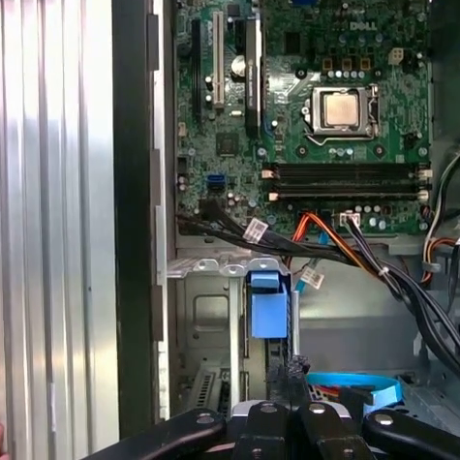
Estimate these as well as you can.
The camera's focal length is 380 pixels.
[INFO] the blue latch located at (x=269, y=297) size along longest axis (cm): 4.0
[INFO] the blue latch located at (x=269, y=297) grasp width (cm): 2.2
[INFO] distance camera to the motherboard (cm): 36.9
